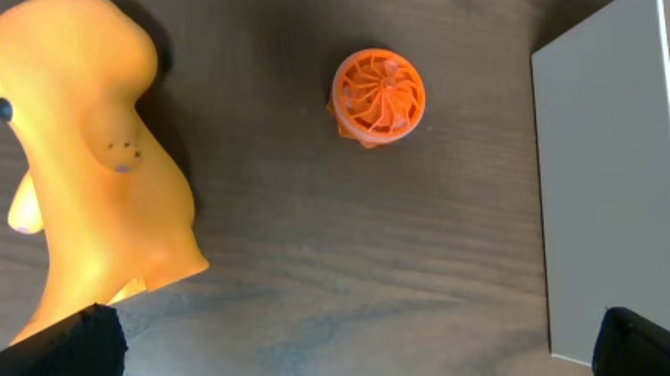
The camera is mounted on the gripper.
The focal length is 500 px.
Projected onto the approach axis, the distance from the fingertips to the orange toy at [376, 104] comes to 18.0 cm.
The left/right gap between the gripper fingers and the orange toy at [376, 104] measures 1.3 cm right.
